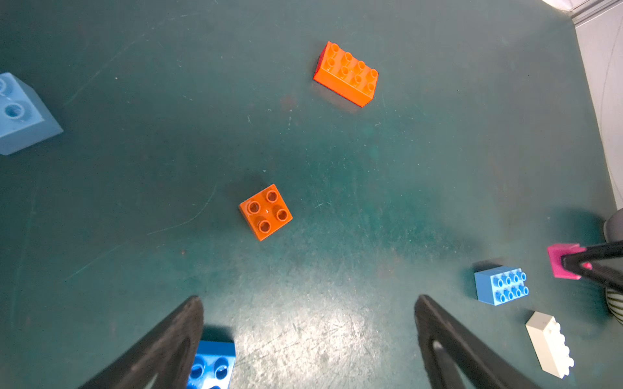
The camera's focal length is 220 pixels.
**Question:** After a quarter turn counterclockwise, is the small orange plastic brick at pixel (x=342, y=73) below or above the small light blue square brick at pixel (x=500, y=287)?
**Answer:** below

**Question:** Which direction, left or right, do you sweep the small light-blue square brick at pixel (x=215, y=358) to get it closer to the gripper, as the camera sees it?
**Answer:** right

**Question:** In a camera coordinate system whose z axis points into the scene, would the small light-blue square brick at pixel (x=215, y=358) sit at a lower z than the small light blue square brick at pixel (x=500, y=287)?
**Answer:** yes

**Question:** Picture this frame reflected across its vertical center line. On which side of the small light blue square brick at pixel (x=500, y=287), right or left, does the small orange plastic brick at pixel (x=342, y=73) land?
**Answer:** right

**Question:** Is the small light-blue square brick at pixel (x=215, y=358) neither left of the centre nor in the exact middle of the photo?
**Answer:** no

